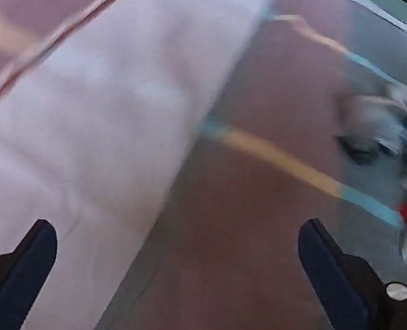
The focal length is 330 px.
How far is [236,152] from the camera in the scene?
239 mm

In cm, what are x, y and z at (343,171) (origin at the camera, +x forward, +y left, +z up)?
(25.6, -11.4, -0.7)

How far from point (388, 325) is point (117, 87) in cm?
23.1

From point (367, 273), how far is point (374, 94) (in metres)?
0.306

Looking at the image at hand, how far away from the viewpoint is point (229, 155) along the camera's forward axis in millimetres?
236

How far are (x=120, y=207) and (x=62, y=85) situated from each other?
0.354 ft

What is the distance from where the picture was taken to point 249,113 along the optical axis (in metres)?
0.263

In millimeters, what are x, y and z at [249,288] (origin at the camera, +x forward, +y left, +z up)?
(187, -28, -73)

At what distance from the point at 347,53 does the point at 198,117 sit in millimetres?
237

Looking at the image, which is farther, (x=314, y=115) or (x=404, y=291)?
(x=314, y=115)

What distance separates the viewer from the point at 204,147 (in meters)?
0.233

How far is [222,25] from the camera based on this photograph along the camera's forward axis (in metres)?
0.325

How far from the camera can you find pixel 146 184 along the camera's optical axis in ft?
0.678

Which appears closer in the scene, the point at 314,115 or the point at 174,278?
the point at 174,278

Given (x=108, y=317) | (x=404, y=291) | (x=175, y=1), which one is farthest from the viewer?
(x=175, y=1)

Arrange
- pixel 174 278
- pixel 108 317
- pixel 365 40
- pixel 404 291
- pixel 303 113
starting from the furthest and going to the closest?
pixel 365 40 → pixel 303 113 → pixel 174 278 → pixel 108 317 → pixel 404 291

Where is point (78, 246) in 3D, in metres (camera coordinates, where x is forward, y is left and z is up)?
(0.175, 0.069, -0.047)

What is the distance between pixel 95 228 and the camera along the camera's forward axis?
0.183 m

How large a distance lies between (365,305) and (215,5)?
349 millimetres

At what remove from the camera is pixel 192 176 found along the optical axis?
0.717 ft

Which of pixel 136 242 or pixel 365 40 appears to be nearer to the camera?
pixel 136 242

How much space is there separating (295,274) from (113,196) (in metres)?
0.124

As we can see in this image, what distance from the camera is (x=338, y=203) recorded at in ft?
0.776
